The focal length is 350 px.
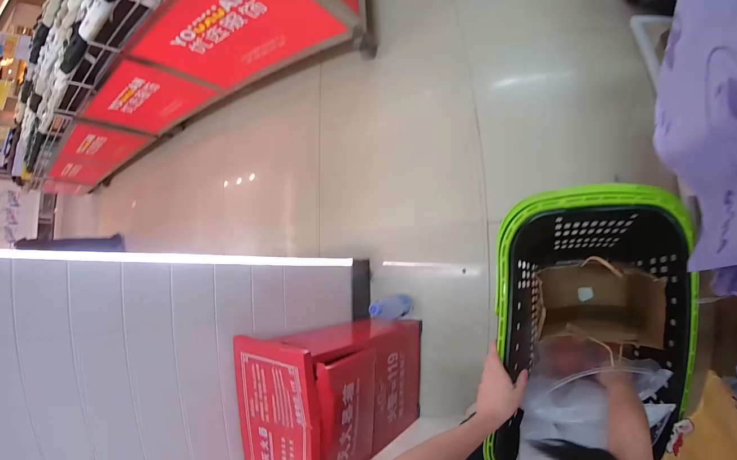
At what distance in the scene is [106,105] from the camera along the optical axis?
1.347 m

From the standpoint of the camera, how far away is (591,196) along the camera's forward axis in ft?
1.535

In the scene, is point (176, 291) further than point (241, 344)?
No

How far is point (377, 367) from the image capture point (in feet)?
2.554

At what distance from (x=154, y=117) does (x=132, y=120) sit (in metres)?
0.155

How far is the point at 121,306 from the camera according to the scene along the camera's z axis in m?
0.454

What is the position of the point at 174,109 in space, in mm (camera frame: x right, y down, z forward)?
(-1019, -664, 1565)

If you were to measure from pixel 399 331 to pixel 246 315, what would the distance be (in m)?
0.447

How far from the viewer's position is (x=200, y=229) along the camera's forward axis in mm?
1737

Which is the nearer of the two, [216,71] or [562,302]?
[562,302]

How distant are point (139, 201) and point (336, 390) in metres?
2.346

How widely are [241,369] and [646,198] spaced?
815mm

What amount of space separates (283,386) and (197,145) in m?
1.643

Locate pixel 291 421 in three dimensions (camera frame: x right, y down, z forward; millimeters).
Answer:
(-142, 364, 576)

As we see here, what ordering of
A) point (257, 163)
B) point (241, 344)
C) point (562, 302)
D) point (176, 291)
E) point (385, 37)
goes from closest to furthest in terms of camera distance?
point (176, 291) → point (241, 344) → point (562, 302) → point (385, 37) → point (257, 163)

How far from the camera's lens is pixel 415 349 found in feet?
3.276

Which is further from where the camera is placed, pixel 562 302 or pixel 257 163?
pixel 257 163

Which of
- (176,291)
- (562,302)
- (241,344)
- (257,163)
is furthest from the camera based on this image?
(257,163)

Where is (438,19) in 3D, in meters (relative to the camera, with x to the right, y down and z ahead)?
(0.287, -0.835, 1.171)

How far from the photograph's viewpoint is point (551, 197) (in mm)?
526

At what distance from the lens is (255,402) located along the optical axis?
2.009 feet

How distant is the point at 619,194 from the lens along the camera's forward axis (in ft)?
1.466

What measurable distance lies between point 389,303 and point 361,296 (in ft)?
0.435
